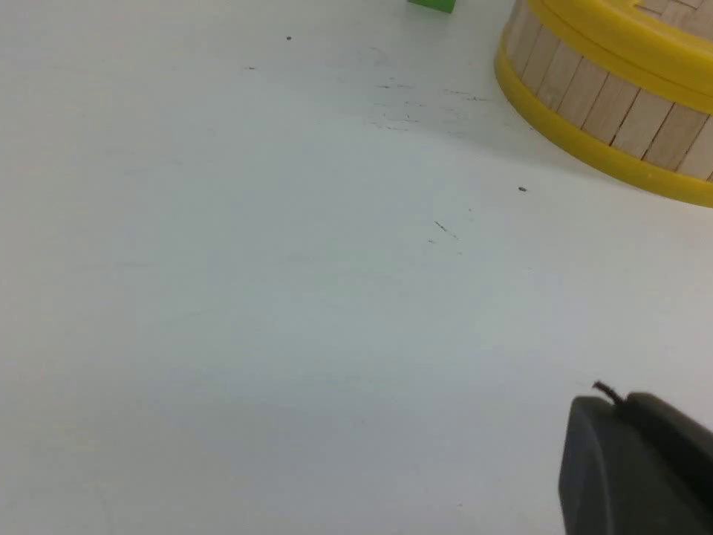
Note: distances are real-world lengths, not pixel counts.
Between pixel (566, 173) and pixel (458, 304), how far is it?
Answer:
Roughly 132 millimeters in a straight line.
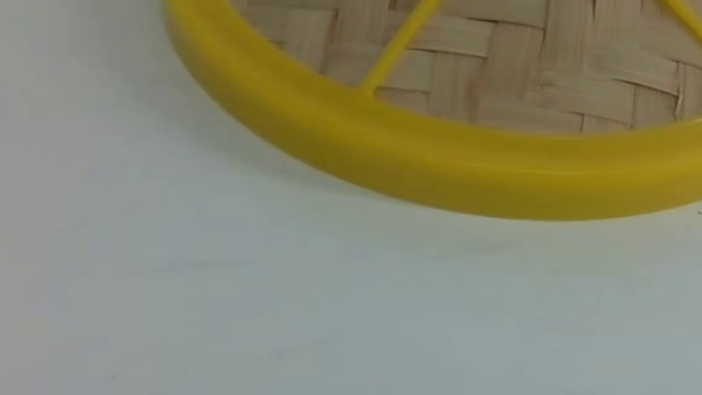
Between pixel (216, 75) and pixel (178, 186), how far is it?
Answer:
Roughly 37 millimeters in a straight line.
